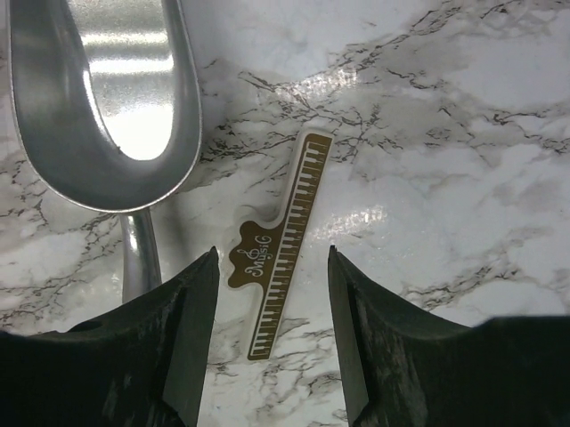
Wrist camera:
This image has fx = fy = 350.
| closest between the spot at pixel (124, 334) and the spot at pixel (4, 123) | the spot at pixel (124, 334) |
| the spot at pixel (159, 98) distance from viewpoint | 7 inches |
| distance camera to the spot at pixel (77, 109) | 7 inches |
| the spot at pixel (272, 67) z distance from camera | 7 inches |
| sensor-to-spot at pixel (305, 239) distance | 8 inches |
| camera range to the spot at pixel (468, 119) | 8 inches |
